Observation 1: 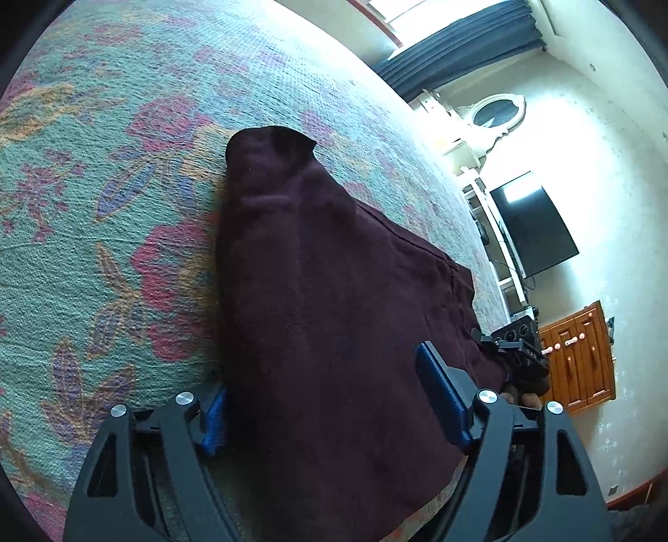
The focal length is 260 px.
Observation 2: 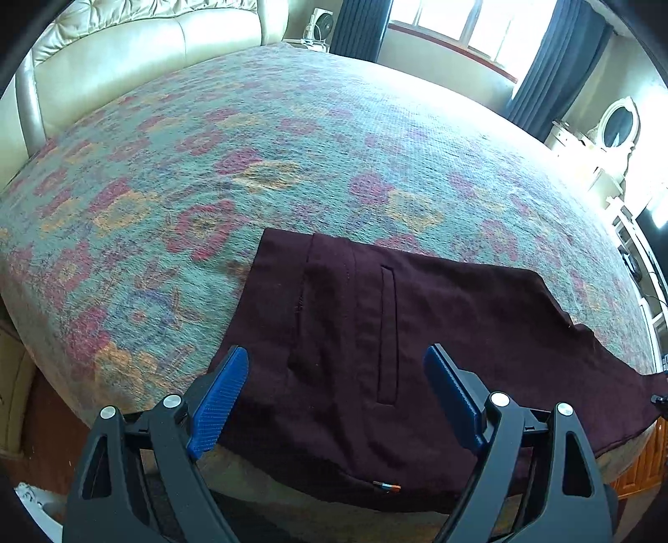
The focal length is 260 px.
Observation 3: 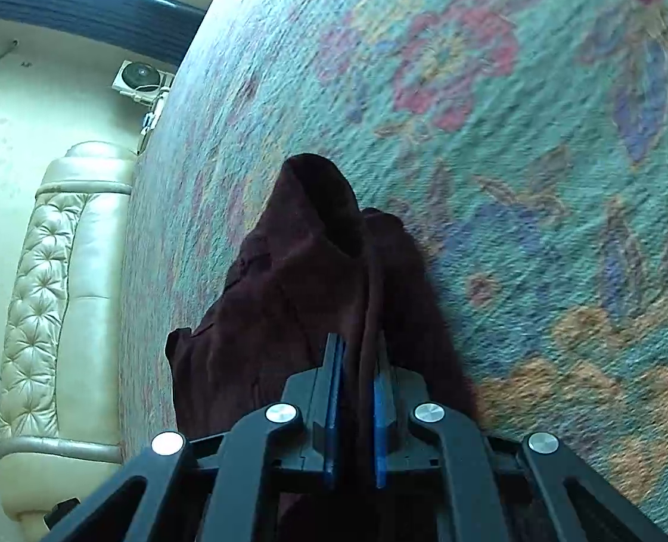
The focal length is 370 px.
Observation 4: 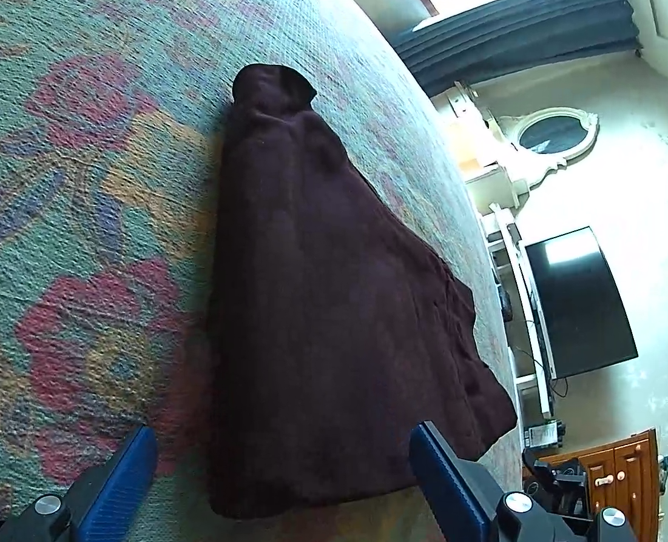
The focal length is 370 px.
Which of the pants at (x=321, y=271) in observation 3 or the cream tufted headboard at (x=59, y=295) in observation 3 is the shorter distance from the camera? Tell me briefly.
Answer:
The pants sits closer.
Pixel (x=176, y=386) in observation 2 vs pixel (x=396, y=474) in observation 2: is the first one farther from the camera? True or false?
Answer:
true
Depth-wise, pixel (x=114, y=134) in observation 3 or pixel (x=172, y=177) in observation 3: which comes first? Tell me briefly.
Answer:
Pixel (x=172, y=177) in observation 3, I think.
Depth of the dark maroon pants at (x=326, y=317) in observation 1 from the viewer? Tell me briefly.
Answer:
Maybe 13.5 cm.
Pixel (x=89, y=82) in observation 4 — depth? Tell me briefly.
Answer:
That's 12.7 cm.
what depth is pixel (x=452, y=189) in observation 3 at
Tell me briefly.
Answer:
About 14.5 cm.
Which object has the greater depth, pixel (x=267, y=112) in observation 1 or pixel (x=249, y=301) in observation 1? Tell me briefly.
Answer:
Pixel (x=267, y=112) in observation 1 sits farther back.
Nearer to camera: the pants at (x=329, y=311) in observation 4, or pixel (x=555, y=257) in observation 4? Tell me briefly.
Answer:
I'd say the pants at (x=329, y=311) in observation 4.
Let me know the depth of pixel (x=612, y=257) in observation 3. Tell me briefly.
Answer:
Pixel (x=612, y=257) in observation 3 sits about 9.0 cm away.
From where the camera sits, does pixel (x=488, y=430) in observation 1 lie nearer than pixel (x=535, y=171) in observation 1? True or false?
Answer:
true
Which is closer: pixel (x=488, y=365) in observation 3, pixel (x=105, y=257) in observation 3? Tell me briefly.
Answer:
pixel (x=488, y=365) in observation 3
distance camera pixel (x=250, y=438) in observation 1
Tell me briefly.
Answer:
I'd say 8.8 cm.
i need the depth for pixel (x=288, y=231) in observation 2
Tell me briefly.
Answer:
That's 21.0 cm.
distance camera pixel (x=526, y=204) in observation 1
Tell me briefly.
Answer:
It's 152.5 cm away.
